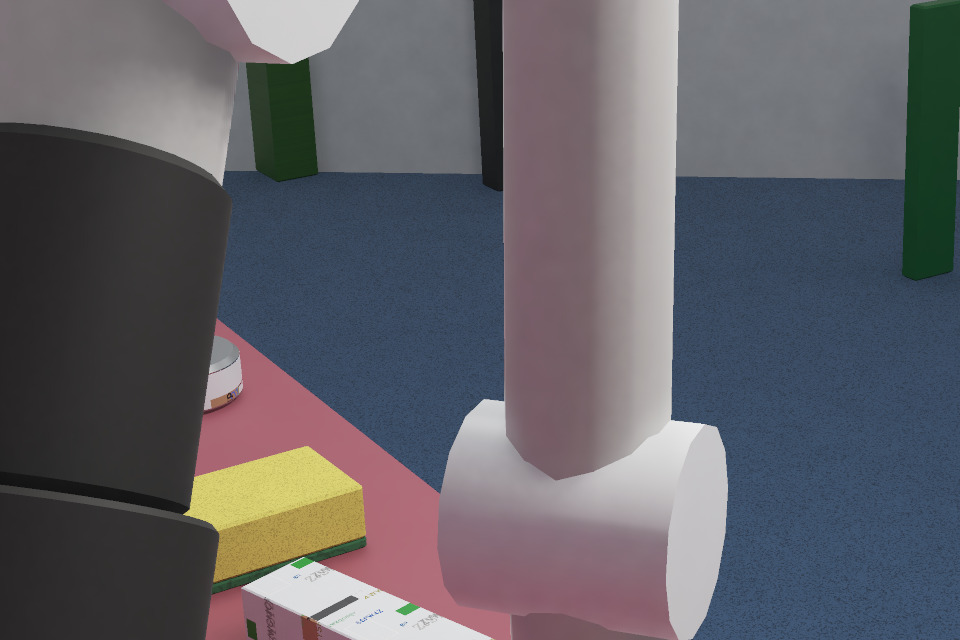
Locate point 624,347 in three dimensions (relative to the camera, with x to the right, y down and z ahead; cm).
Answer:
(5.2, 1.0, 65.9)

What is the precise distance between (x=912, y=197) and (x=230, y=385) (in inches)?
85.52

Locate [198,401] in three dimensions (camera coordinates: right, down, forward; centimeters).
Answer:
(-6.0, 1.7, 39.1)

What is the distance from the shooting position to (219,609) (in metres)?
1.03

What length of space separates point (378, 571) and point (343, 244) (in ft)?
8.62

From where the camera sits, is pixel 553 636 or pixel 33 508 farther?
pixel 553 636

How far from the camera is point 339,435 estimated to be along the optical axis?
1249mm

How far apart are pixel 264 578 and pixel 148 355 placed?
61.8cm

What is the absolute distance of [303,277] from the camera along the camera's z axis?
3481 mm

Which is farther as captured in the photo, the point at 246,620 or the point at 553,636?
the point at 246,620

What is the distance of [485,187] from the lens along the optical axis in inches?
157.41

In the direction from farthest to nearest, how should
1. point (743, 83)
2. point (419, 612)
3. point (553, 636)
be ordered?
point (743, 83) → point (419, 612) → point (553, 636)

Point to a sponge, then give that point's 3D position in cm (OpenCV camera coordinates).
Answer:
(278,514), at (-11.5, 11.1, 105.2)

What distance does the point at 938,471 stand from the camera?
8.352ft

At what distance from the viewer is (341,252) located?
3.62 meters

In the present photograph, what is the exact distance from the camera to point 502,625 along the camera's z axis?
995mm

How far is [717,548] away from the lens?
0.72m

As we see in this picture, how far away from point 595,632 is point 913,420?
2.11m
